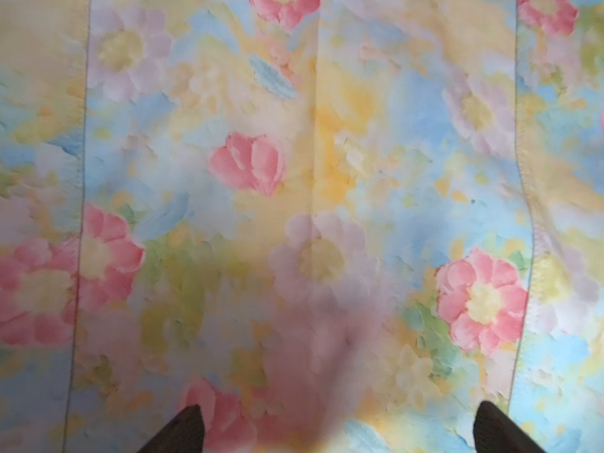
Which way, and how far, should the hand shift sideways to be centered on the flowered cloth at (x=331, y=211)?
left: 0.2 cm

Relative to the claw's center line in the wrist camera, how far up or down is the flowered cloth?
up: 3.2 cm

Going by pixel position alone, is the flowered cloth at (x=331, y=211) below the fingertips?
no

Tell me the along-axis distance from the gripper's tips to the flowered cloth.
8.9 cm

